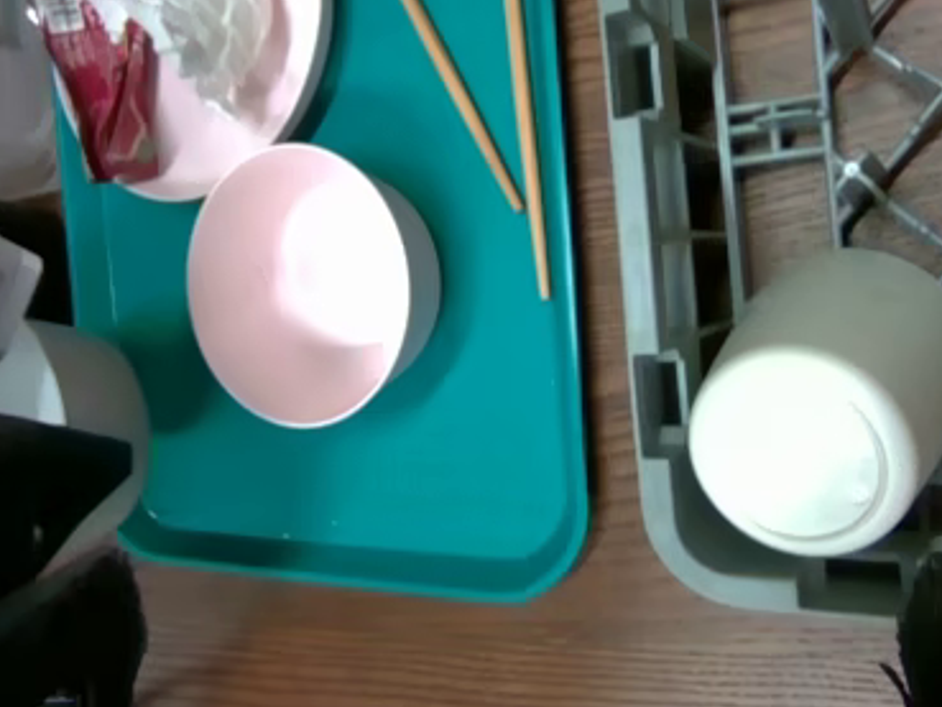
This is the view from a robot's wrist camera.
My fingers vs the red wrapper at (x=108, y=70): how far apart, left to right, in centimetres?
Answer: left by 21.2
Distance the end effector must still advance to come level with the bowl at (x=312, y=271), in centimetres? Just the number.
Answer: 28.9
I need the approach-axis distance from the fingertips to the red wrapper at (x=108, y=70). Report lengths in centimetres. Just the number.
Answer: 35.7
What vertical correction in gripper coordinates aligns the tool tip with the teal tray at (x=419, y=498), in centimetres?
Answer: down by 17.6
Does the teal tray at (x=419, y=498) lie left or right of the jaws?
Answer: left
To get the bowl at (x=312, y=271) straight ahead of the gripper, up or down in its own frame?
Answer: down
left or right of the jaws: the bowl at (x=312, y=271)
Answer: left
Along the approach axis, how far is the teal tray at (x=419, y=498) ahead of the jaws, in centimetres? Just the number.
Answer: 23.9
